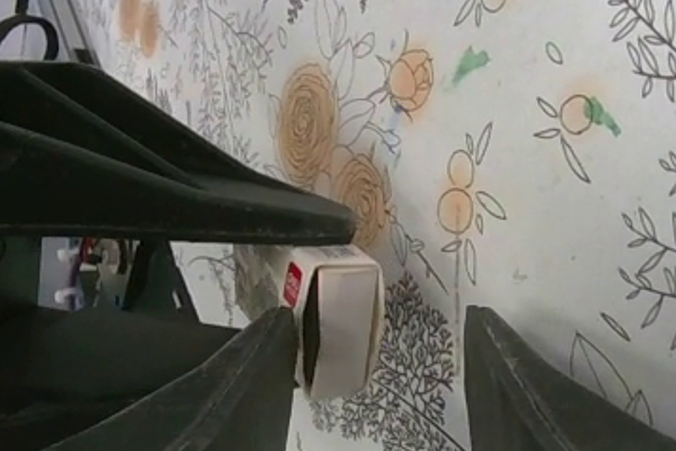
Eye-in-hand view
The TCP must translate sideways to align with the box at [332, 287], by 1 centimeter left.
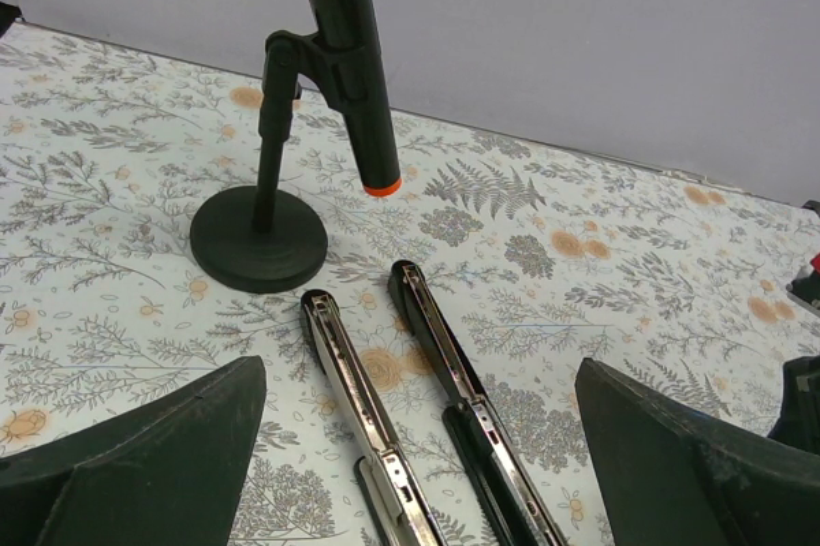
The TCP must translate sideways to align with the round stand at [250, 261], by 14 centimeters left.
